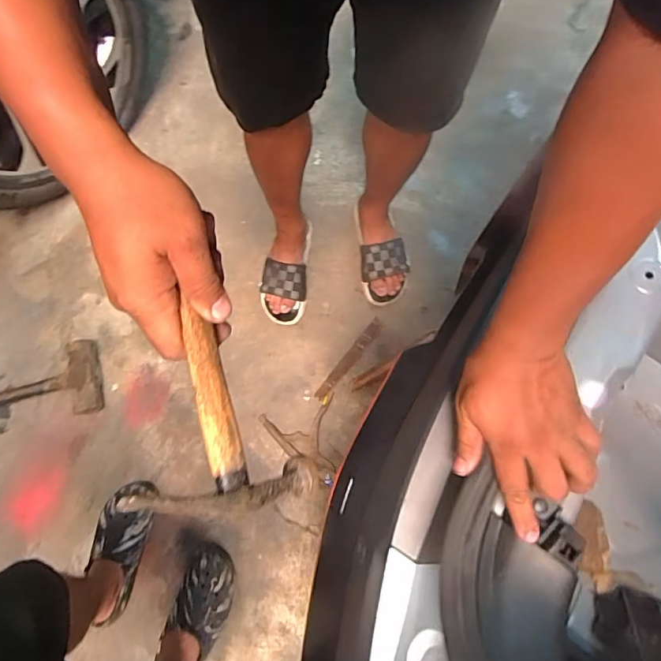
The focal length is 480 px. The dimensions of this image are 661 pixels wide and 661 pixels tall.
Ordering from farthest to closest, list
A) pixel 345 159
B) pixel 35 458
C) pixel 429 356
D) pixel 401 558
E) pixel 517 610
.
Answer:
1. pixel 345 159
2. pixel 35 458
3. pixel 429 356
4. pixel 401 558
5. pixel 517 610

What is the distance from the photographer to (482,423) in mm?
435

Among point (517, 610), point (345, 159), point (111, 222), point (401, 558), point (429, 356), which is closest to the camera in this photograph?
point (111, 222)

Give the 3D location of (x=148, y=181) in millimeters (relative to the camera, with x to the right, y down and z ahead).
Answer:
(-113, -93, 283)

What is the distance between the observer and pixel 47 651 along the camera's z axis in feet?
1.838

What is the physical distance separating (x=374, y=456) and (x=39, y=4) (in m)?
0.539

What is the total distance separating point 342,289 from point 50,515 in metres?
0.834

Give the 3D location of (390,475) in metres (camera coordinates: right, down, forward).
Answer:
(0.066, 0.163, 0.561)

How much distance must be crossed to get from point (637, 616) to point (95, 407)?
102.4cm

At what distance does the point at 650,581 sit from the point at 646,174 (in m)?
0.490

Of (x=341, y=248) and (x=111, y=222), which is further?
(x=341, y=248)

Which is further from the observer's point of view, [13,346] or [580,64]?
[580,64]

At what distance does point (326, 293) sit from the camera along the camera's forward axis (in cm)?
118.1

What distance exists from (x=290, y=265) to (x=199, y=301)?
0.812 meters

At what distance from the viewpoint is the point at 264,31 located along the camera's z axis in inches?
23.66

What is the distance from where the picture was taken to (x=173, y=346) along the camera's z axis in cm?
31.4

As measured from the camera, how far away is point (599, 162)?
0.316 meters

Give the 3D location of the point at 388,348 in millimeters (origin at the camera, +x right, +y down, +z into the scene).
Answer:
(134, 37, 1147)

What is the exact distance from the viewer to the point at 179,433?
1.092m

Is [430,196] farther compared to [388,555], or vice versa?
[430,196]

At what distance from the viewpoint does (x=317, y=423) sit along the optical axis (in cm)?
110.1

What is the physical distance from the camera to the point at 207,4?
0.575 meters

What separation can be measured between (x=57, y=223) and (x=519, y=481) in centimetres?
121.9
